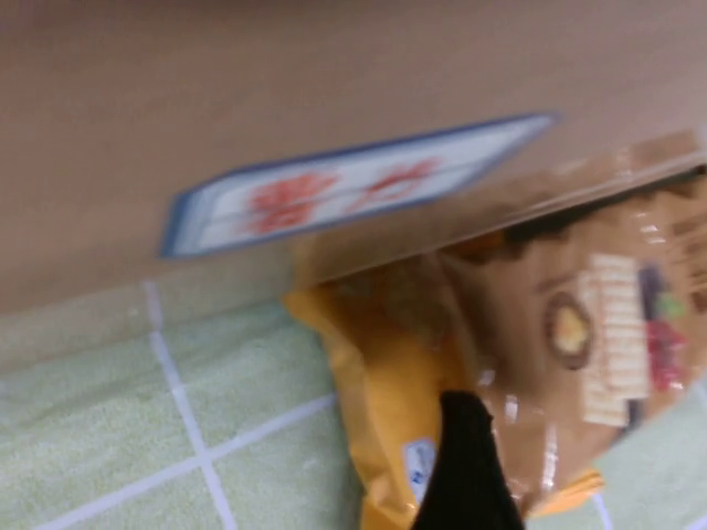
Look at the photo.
The camera is separated from point x=328, y=372 by 7 in.
From point x=479, y=475 to point x=411, y=278 it is 3 in.
The 3D distance between point x=239, y=383 and point x=328, y=372 comes to 1 in.
The nearer to the camera, of point x=242, y=465 and point x=479, y=475, is point x=479, y=475.
The straight-line distance between point x=242, y=465 and point x=601, y=228 is 4 in.
Relative to the camera, point x=239, y=383 sits at a depth of 7 in.
The picture puts point x=411, y=278 at a depth of 6 in.
